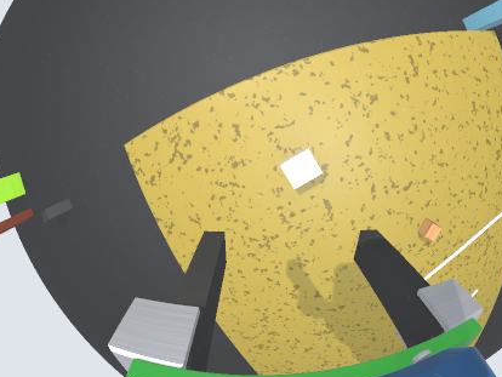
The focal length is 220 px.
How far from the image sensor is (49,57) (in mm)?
1126

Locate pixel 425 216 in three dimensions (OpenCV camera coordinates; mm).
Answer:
(189, 30, 182)

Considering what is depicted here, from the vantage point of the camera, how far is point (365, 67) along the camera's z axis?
0.516 feet

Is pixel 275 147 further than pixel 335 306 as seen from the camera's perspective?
No

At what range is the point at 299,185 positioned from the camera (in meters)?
0.185

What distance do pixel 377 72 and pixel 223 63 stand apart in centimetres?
100.5

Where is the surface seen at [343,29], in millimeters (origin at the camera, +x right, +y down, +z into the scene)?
(461, -798, 815)

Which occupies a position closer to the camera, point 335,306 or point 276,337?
point 335,306

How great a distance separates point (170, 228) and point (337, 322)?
252 millimetres

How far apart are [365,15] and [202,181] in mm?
1229

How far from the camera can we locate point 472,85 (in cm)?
13.0

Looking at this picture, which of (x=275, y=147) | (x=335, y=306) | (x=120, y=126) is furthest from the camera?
(x=120, y=126)

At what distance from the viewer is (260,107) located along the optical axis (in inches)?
7.30

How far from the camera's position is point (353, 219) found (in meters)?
0.198

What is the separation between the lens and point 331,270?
21.8cm

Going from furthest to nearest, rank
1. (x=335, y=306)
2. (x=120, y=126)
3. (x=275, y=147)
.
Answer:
(x=120, y=126), (x=335, y=306), (x=275, y=147)

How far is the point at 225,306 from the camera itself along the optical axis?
26.0 centimetres

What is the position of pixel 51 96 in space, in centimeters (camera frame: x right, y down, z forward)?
(-177.1, -81.5, 122.0)

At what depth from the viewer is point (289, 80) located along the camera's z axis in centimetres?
17.4

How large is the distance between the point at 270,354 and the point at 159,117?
1200 millimetres

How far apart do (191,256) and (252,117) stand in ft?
0.566

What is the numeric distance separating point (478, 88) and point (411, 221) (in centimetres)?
18.2
